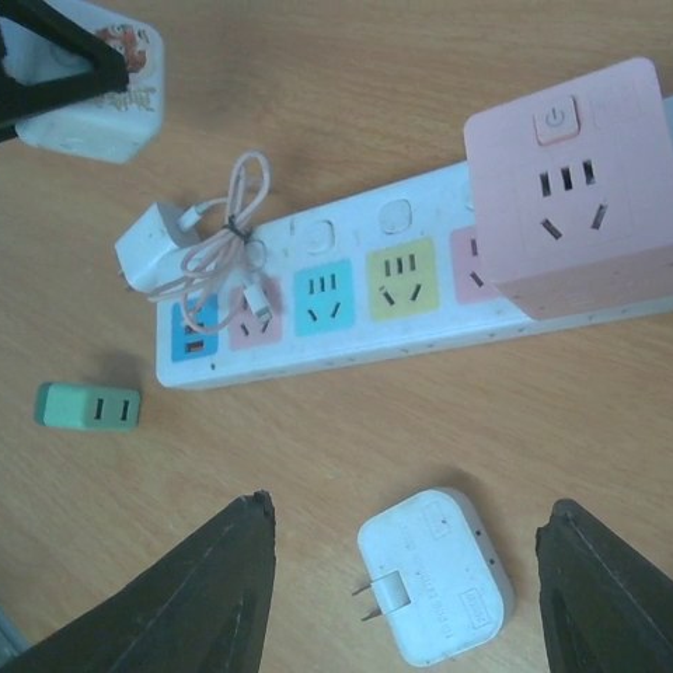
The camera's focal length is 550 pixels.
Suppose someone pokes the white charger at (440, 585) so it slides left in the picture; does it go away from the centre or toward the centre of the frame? Toward the centre.
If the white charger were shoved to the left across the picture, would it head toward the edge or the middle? The middle.
